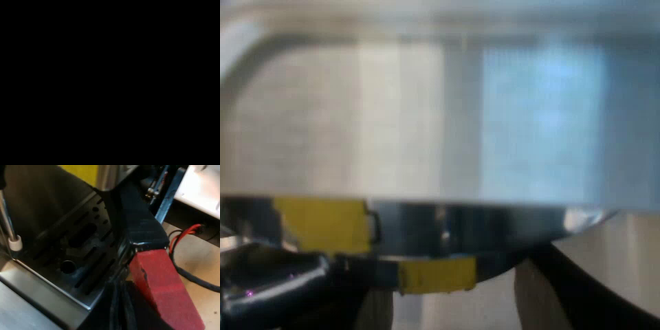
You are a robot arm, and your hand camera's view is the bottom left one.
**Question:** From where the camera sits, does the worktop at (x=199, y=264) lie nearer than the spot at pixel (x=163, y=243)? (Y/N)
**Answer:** N.

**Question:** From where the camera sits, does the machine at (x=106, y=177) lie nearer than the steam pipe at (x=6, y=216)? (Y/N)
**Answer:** Y.

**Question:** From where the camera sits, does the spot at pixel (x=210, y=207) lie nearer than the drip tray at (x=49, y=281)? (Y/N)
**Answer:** Y.

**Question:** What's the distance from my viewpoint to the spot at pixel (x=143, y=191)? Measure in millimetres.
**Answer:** About 169 mm.

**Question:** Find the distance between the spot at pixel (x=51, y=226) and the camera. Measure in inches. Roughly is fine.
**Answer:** About 11 in.

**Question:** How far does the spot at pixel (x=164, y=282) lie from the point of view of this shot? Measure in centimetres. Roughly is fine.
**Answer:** About 10 cm.

